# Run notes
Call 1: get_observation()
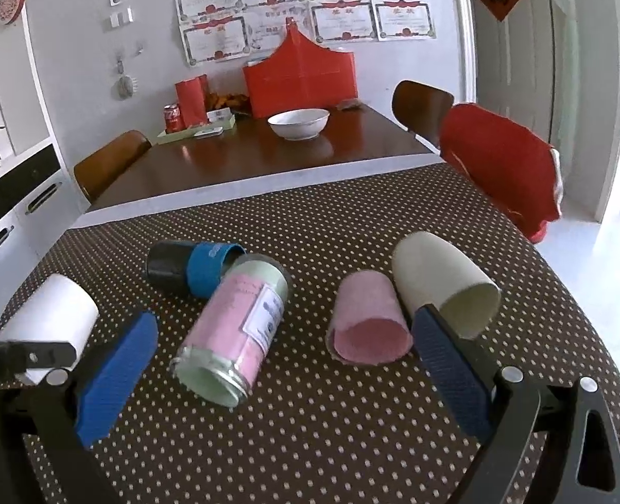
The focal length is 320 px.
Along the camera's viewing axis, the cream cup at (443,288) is 238 millimetres out.
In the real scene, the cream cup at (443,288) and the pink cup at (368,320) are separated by 65 millimetres, point to point.
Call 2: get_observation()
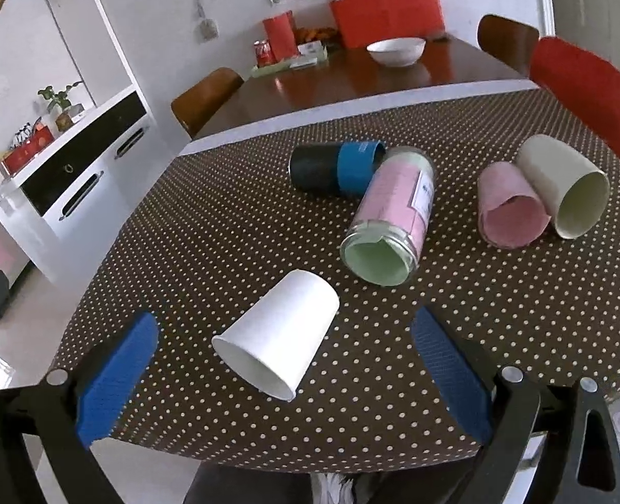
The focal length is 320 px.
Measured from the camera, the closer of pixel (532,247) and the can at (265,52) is pixel (532,247).
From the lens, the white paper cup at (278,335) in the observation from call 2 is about 210 millimetres away.
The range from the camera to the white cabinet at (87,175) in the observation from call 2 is 1077 millimetres.
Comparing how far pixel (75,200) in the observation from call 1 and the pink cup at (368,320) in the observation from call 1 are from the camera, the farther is pixel (75,200) in the observation from call 1.
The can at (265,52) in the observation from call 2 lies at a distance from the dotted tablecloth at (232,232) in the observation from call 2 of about 1005 millimetres.
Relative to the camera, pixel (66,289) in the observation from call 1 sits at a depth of 186 millimetres.
